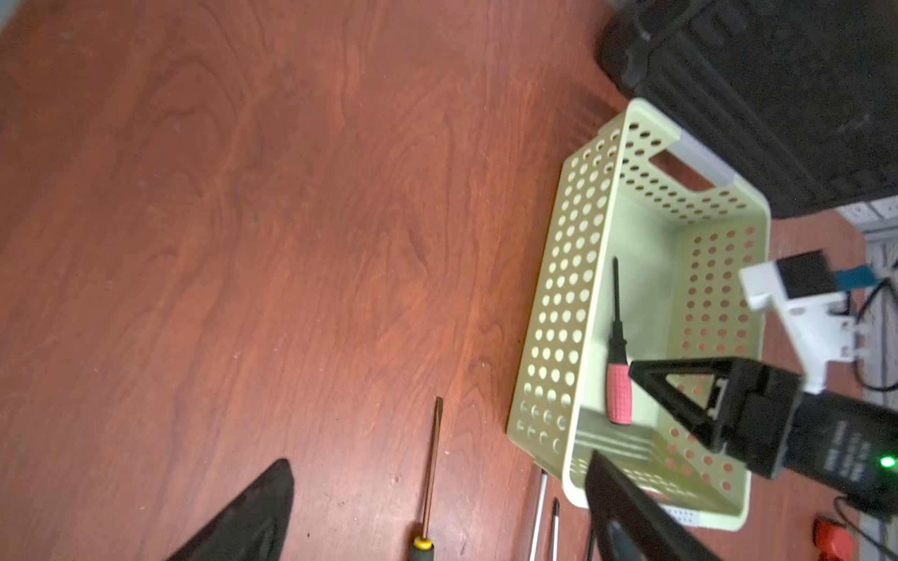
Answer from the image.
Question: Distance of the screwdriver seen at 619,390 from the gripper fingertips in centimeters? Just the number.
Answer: 27.5

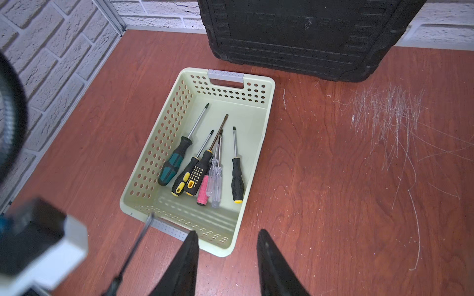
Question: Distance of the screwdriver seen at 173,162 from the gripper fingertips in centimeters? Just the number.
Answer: 28.7

